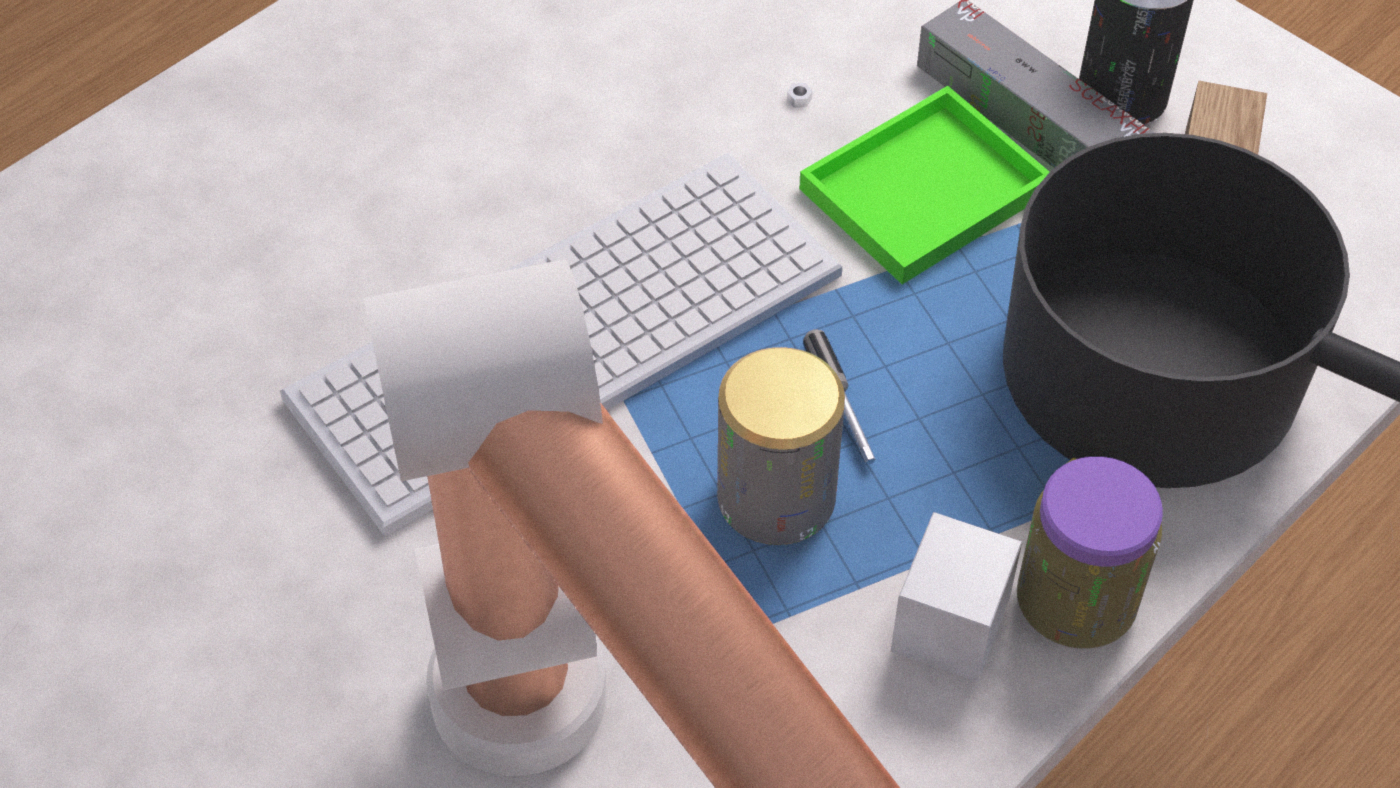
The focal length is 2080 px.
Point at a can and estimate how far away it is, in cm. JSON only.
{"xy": [779, 444], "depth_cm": 119.4}
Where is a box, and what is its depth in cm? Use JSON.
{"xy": [955, 596], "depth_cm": 118.4}
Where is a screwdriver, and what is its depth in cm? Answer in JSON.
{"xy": [826, 352], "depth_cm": 135.1}
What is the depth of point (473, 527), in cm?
94.9
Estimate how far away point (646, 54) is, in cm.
154.0
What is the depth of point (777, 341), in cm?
137.7
